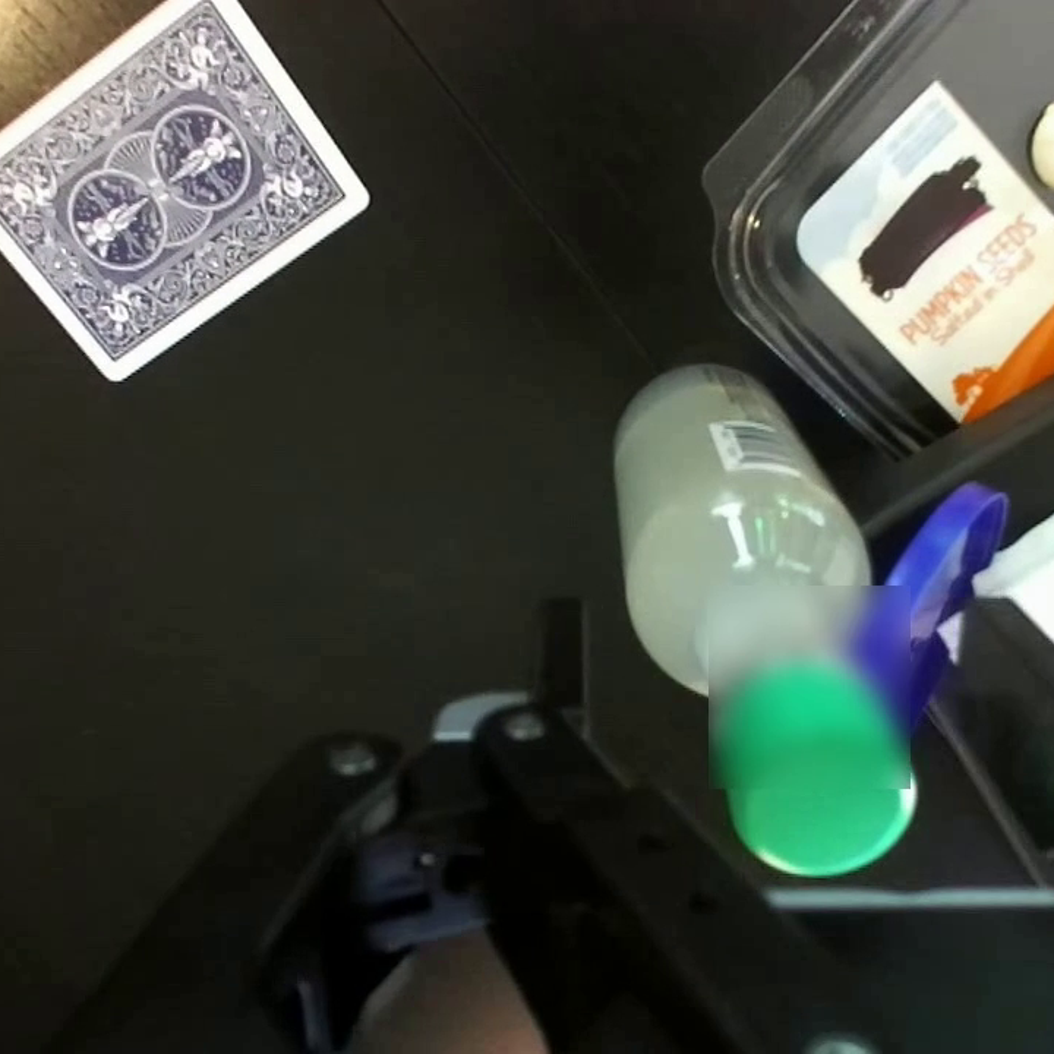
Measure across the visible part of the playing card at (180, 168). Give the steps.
True size ≈ 8.9 cm
Opposite edges: (28, 283), (294, 84)
Size in the image = √((294 − 28)² + (283 − 84)²) = 332 px
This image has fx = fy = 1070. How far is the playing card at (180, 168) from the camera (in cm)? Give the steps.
Depth = focal length × true size / size in the image = 1070 × 8.9 / 332 = 28.7 cm
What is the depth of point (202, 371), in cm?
29.4
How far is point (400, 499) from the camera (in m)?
0.308
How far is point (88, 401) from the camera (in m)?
0.298
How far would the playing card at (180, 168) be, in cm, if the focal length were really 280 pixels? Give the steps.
Depth = focal length × true size / size in the image = 280 × 8.9 / 332 = 7.5 cm
